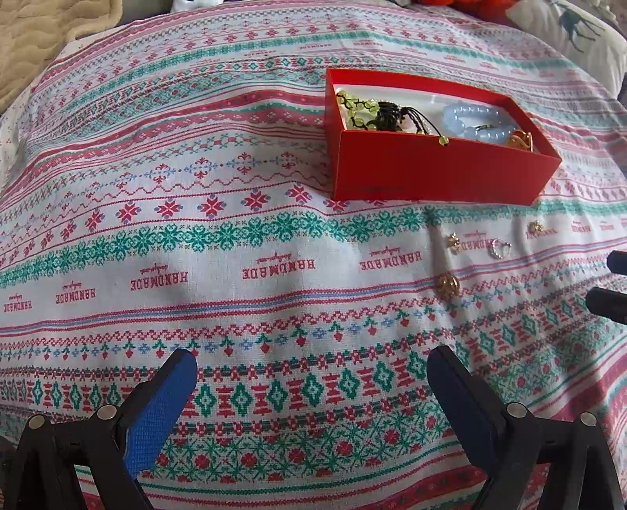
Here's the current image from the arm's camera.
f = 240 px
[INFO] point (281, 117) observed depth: 22.7cm.
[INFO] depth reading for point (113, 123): 23.2cm.
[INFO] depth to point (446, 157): 16.2cm.
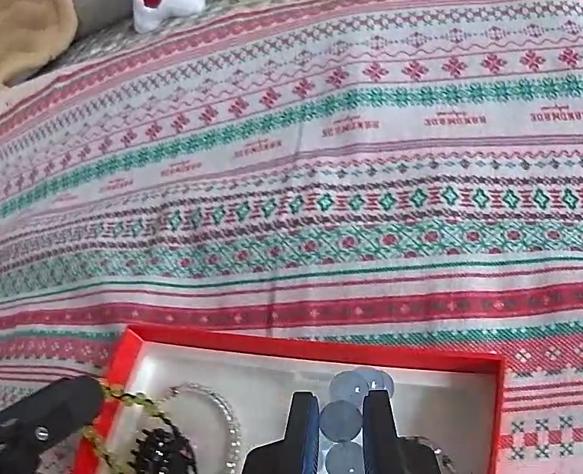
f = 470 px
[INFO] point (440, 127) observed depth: 30.1cm.
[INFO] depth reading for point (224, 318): 27.7cm.
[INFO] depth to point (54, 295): 34.3cm.
